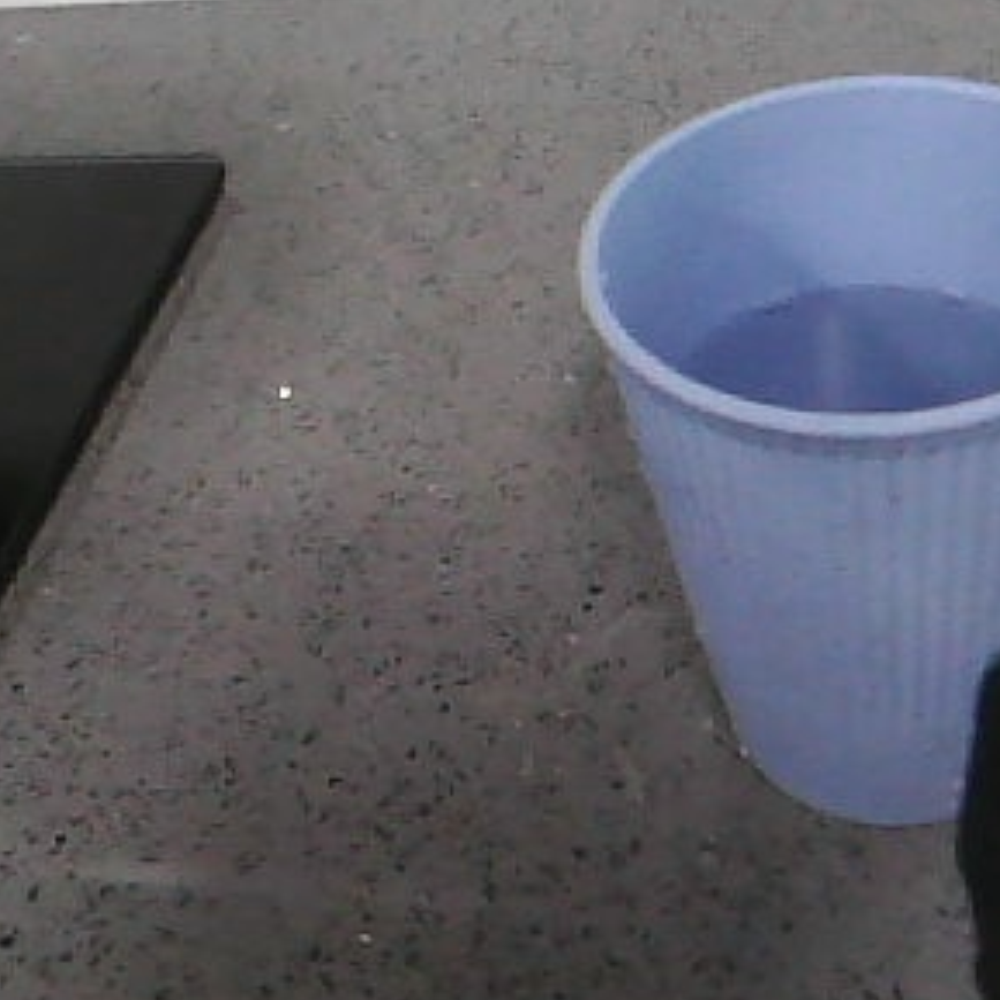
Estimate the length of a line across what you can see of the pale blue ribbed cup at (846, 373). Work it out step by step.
Actual span ≈ 11.7 cm
Endpoints: (746, 748), (926, 76)
Apparent span = sqrt((926 - 746)^2 + (748 - 76)^2) = 696 px
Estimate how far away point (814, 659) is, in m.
0.256
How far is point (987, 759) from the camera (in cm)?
10.9
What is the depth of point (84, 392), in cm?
41.1
